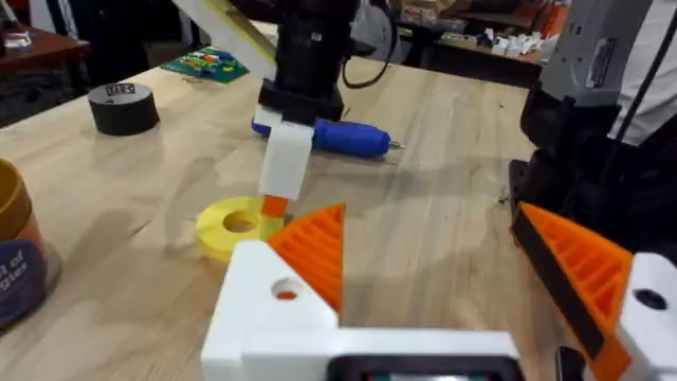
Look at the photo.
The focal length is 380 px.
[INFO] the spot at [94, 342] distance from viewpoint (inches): 11.8
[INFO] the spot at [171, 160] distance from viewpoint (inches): 20.4
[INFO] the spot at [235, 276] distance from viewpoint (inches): 5.3
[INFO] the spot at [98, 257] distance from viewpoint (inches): 14.6
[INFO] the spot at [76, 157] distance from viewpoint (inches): 20.0
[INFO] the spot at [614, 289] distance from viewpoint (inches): 5.9
